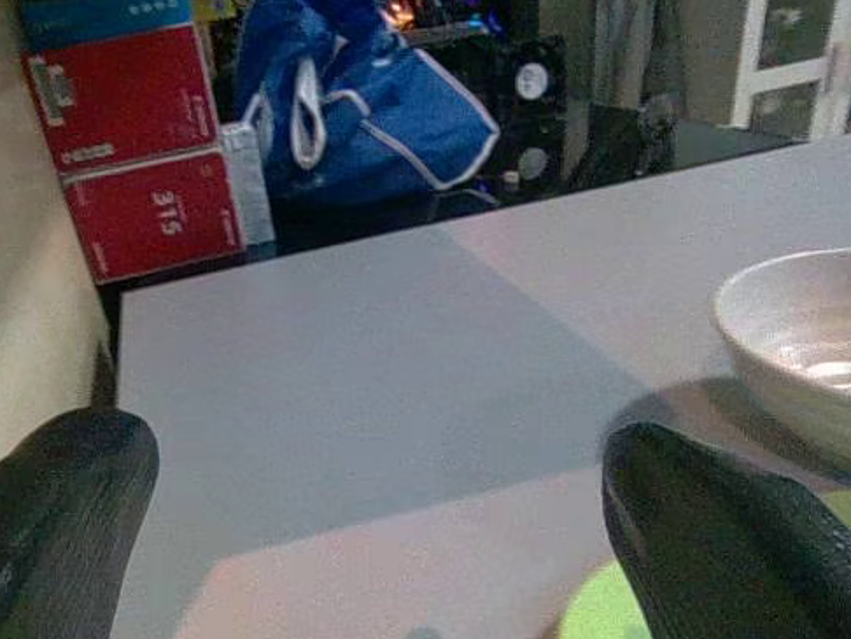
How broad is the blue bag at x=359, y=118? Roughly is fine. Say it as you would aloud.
twenty-seven centimetres

